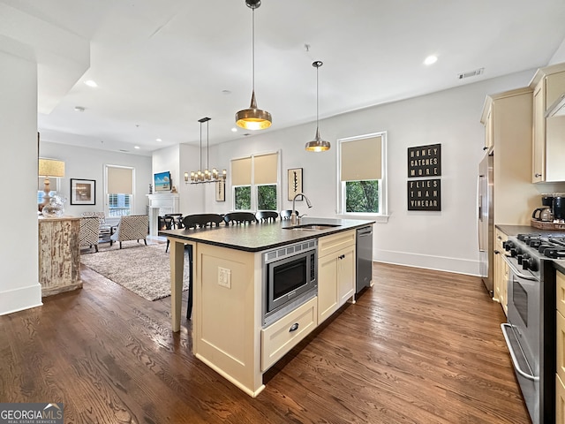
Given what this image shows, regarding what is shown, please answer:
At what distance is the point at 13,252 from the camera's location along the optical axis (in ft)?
9.26

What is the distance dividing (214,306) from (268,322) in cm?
42

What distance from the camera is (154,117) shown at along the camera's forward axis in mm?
5785

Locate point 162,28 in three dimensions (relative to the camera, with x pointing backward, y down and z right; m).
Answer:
(-2.74, -1.95, -1.27)

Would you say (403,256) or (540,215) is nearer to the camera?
(540,215)

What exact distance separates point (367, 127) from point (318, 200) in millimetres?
1847

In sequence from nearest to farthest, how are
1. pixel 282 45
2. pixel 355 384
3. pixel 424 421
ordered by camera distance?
pixel 424 421 < pixel 355 384 < pixel 282 45

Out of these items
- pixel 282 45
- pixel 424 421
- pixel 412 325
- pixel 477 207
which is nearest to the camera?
pixel 424 421

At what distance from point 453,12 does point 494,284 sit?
2.96m

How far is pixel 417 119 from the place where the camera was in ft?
15.0

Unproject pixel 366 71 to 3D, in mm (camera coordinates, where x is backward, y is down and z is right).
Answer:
(-3697, -2005, 1208)

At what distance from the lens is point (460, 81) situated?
156 inches

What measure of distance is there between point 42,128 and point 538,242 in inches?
373

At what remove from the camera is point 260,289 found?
1.60 m

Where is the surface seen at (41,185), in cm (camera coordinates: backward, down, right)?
(-776, -81, -726)

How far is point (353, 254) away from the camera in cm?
301

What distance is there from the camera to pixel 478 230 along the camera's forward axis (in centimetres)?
362

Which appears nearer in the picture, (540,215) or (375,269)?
(540,215)

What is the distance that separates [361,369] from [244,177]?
638 cm

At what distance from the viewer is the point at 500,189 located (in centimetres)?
292

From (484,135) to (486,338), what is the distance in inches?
124

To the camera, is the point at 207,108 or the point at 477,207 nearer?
the point at 477,207

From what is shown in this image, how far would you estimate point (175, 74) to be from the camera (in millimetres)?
3775
